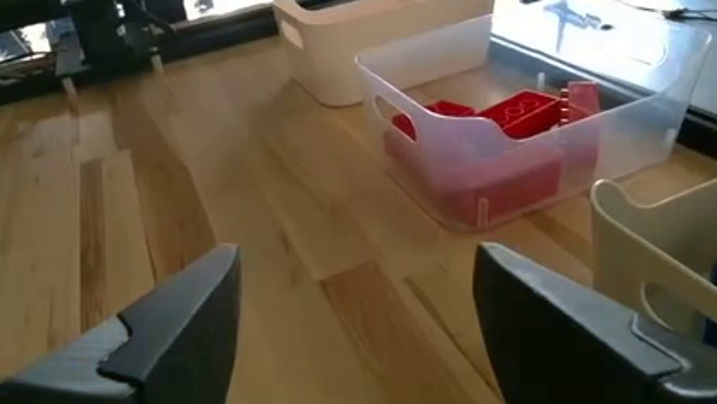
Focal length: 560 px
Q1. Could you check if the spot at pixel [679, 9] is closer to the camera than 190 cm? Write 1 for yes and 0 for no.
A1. 0

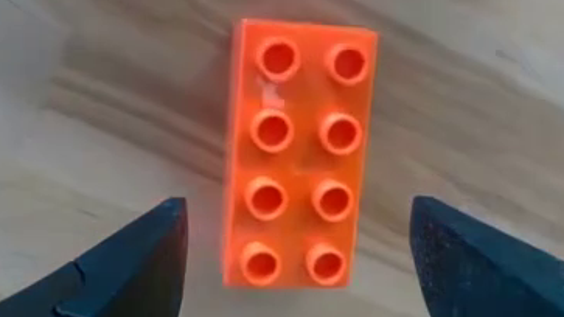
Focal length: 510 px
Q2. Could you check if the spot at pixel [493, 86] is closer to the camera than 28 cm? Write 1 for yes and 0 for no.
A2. 1

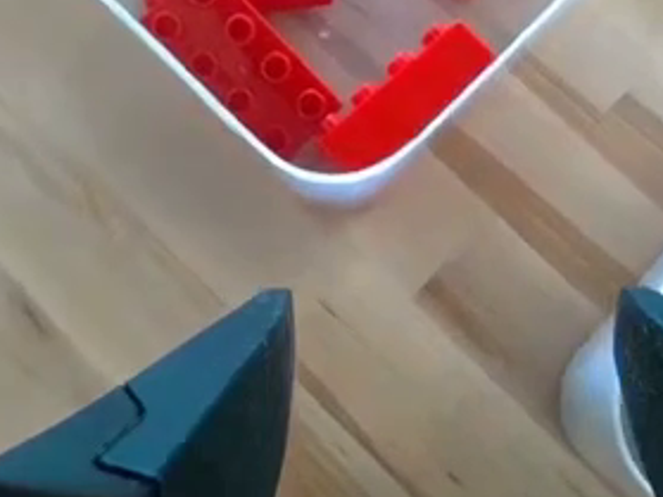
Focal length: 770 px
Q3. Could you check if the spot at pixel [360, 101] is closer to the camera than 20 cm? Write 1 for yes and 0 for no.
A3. 0

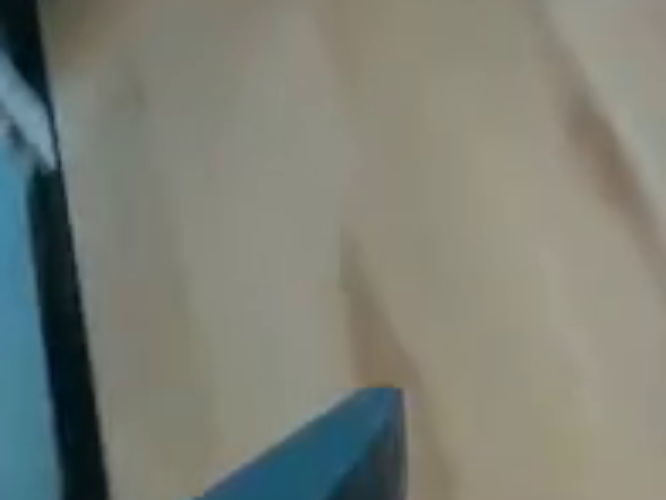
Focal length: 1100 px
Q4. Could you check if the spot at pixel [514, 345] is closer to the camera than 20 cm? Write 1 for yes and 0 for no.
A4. 0

